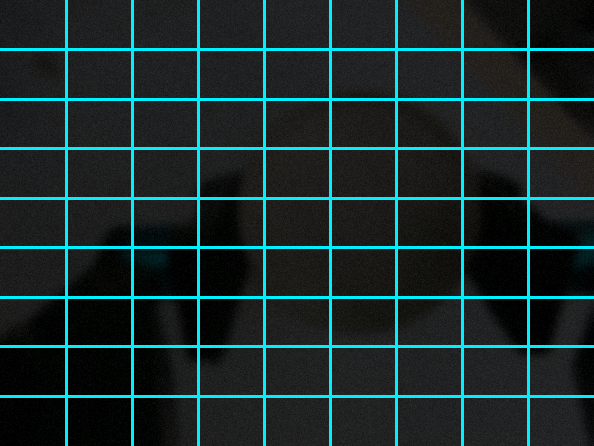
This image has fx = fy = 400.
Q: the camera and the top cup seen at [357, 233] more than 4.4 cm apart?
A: Yep
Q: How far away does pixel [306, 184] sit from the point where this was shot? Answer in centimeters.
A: About 10.0 cm
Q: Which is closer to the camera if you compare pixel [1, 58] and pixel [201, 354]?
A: Pixel [201, 354]
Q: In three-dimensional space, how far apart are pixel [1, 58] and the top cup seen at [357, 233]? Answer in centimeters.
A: About 44.4 cm
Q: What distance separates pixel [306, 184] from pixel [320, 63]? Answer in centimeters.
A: About 34.6 cm
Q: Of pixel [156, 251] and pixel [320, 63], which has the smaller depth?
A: Pixel [156, 251]
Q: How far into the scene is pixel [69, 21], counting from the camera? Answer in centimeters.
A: About 40.5 cm
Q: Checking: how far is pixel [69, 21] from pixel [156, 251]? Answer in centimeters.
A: About 42.3 cm
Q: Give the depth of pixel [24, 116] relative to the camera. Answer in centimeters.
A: About 38.6 cm
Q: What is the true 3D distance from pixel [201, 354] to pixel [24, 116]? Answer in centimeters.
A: About 39.9 cm
